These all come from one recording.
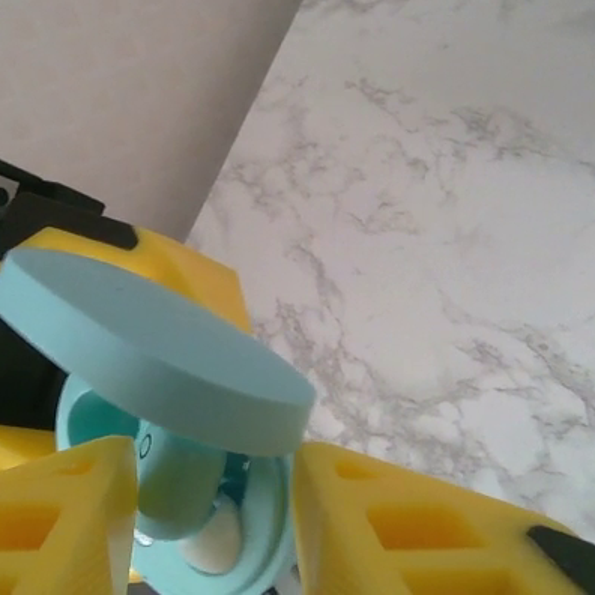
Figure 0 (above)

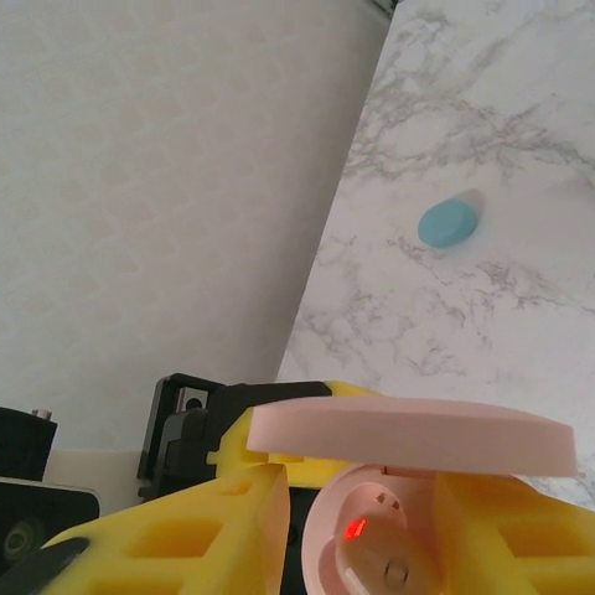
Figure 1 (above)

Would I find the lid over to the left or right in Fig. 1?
Right
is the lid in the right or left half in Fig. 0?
Left
